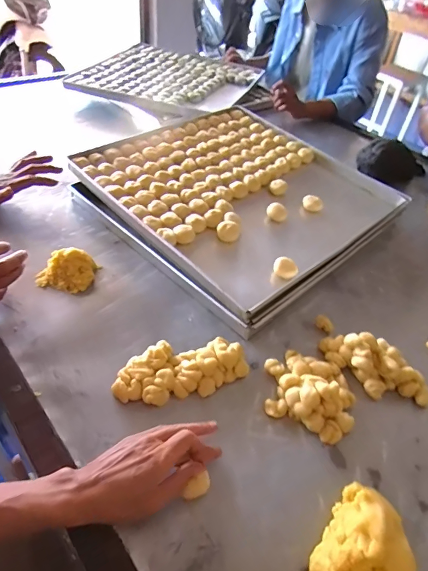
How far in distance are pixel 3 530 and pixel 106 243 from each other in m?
0.491

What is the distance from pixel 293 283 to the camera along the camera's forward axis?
0.621 metres

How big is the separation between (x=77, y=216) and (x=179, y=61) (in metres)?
0.936

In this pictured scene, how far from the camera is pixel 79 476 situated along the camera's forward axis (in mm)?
380

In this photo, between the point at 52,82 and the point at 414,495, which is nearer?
the point at 414,495

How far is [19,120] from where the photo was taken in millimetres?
1321

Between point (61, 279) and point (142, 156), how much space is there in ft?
1.148

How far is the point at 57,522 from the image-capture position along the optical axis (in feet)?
1.153

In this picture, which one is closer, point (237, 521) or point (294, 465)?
point (237, 521)

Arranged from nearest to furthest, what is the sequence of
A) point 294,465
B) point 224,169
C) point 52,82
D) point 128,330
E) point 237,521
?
1. point 237,521
2. point 294,465
3. point 128,330
4. point 224,169
5. point 52,82

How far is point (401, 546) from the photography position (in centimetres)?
37.1

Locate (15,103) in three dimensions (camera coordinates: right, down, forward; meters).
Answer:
(-0.639, -0.585, 1.259)

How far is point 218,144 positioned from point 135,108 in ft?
1.319

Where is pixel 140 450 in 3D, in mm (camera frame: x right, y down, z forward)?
(-73, 164, 389)

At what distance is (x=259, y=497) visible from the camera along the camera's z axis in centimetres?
43.4

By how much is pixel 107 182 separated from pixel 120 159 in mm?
92

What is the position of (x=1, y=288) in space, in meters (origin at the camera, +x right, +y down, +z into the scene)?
(-0.308, 0.004, 0.567)

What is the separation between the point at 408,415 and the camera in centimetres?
51.9

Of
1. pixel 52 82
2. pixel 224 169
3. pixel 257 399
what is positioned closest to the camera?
pixel 257 399

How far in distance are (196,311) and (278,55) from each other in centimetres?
129.6

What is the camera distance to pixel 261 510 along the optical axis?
1.391 ft

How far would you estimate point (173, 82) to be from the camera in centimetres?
126.3
